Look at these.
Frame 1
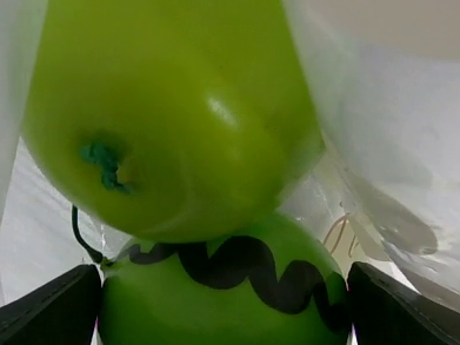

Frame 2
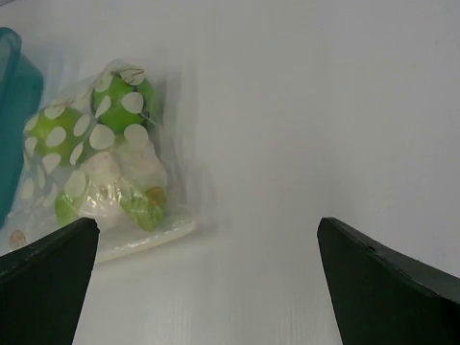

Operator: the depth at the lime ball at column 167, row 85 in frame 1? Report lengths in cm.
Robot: 9.9 centimeters
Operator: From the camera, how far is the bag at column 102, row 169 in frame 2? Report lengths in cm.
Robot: 39.3 centimeters
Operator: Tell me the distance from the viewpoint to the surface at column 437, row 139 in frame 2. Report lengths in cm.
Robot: 35.5 centimeters
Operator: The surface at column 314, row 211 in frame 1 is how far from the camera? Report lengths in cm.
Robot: 18.2 centimeters
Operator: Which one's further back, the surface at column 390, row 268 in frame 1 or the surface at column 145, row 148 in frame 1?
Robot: the surface at column 390, row 268 in frame 1
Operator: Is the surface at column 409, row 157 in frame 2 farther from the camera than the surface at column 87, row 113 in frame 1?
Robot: yes
